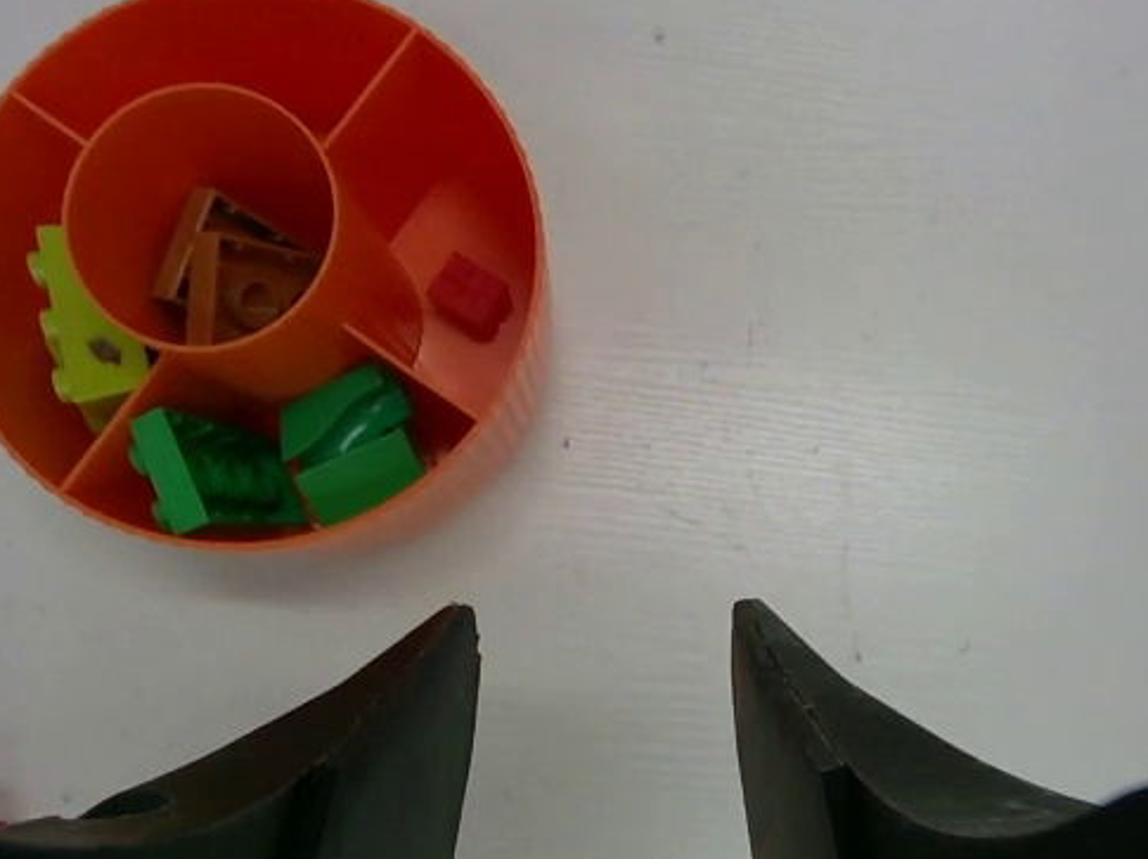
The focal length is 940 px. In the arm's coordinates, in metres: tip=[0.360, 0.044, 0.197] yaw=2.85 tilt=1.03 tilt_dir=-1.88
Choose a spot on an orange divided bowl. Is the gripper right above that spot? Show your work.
Orange divided bowl: pixel (124, 119)
Spot straight below the gripper: (607, 636)
Offset right in the picture ~ -0.109 m
Offset up in the picture ~ 0.115 m
Picture right, in the arm's axes = (cos(yaw), sin(yaw)) = (cos(2.85), sin(2.85)) = (-0.958, 0.287)
Picture up, in the arm's axes = (-sin(yaw), cos(yaw)) = (-0.287, -0.958)
Move = offset right * picture right + offset up * picture up = -0.109 * (-0.958, 0.287) + 0.115 * (-0.287, -0.958) = (0.071, -0.141) m
Goal = tip + move = (0.360, 0.044) + (0.071, -0.141) = (0.431, -0.097) m
Distance to move = sqrt(0.071**2 + (-0.141)**2) = 0.158 m
Lined up (within 0.02 m)? 0.158 >= 0.02, so no
